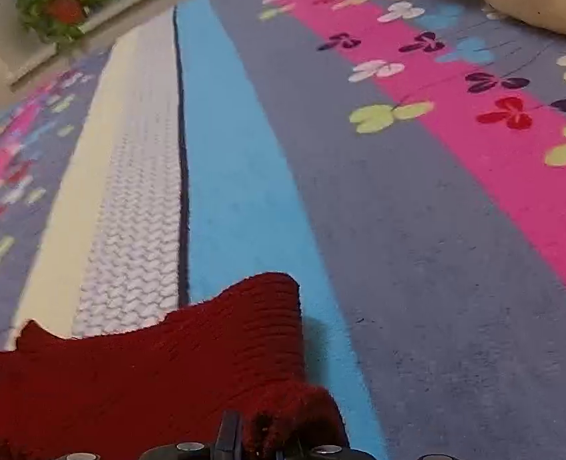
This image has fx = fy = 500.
If you measured straight from point x=106, y=408 to point x=534, y=308 with a ruler, what would you get?
Answer: Roughly 239 mm in a straight line.
Point x=296, y=140 further away than point x=106, y=408? Reply YES or NO.
Answer: YES.
Is point x=75, y=59 or is point x=430, y=59 the farther one from the camera?
Answer: Point x=75, y=59 lies farther out.
Who's farther from the camera here, point x=5, y=3 or point x=524, y=20?
Answer: Point x=5, y=3, I'd say.
Point x=296, y=140 from point x=75, y=59, distance?
Answer: Around 1668 mm, point to point.
